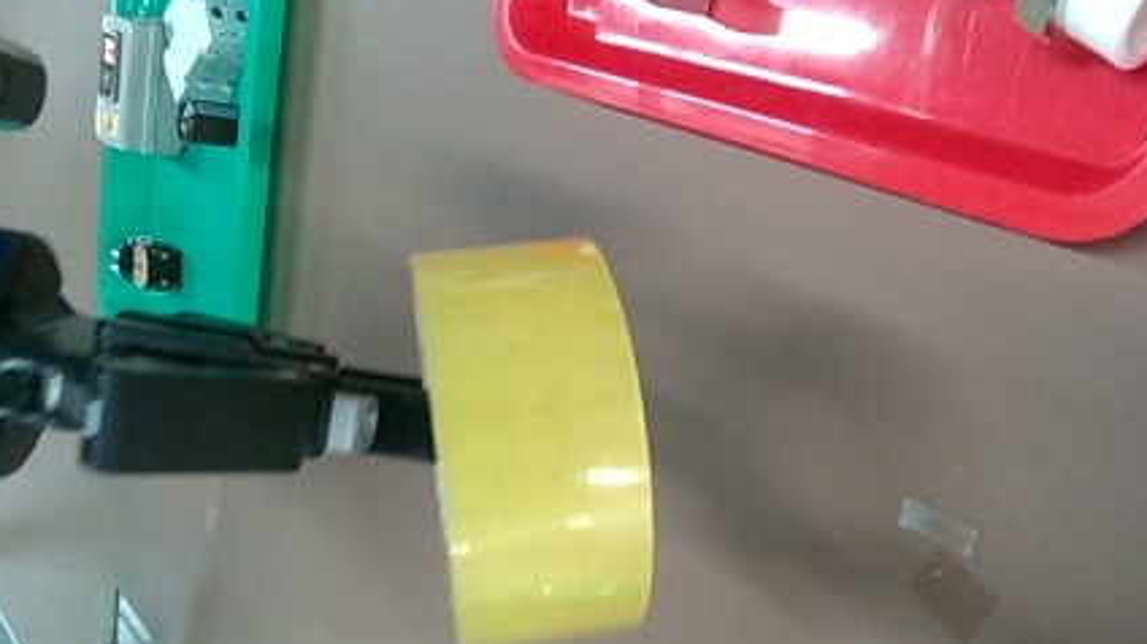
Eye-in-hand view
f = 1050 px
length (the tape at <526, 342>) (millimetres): 111
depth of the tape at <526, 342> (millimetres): 277
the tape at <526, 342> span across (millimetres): 54
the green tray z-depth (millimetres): 810
